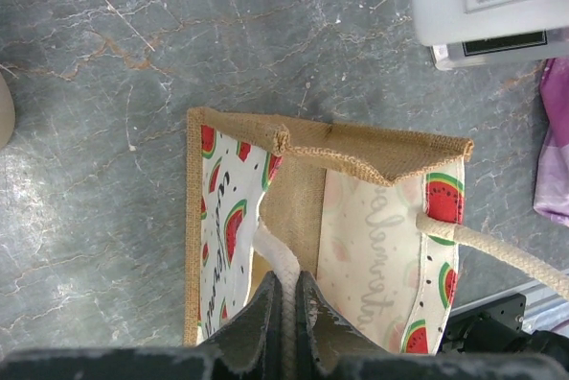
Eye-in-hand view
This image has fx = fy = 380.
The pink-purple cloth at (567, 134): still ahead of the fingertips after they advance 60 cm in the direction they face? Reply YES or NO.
NO
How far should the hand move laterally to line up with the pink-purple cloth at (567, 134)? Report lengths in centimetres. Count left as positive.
-31.6
